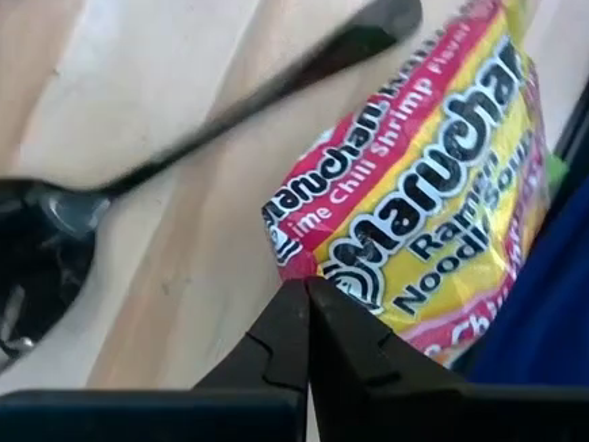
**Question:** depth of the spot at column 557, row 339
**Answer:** About 0.472 m

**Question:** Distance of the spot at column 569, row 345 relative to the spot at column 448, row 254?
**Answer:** About 0.423 m

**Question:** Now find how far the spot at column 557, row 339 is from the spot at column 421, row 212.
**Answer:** About 0.437 m

